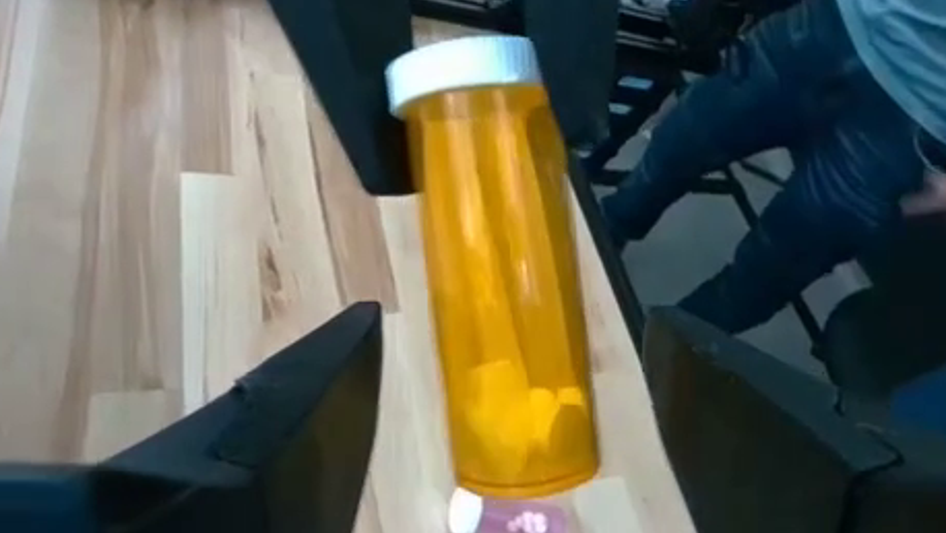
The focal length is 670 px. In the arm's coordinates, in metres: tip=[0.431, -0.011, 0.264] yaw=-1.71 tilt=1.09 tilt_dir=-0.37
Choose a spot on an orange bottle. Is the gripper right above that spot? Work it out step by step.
Orange bottle: at (492, 308)
Where the gripper would land: below the picture
Gap right in the picture ≈ -0.011 m
Gap up in the picture ≈ -0.005 m (as if seen from straight overhead; perspective puts the point's pixel above the landing spot)
Picture right, in the arm's axes = (cos(yaw), sin(yaw)) = (cos(-1.71), sin(-1.71)) = (-0.139, -0.990)
Picture up, in the arm's axes = (-sin(yaw), cos(yaw)) = (0.990, -0.139)
Move = gap right * picture right + gap up * picture up = -0.011 * (-0.139, -0.990) + (-0.005) * (0.990, -0.139) = (-0.003, 0.012) m
Goal = tip + move = (0.431, -0.011) + (-0.003, 0.012) = (0.428, 0.001) m
Distance to move = sqrt((-0.003)^2 + 0.012^2) = 0.012 m
Lined up (within 0.02 m)? 0.012 < 0.02, so yes
